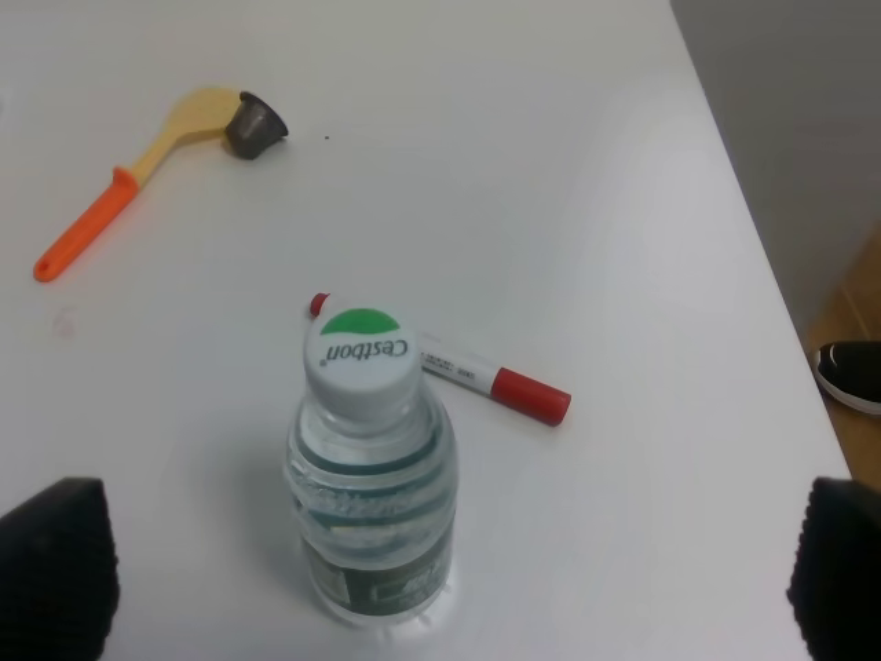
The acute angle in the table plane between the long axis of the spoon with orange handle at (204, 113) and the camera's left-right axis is 65°.
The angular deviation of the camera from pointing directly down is 36°.
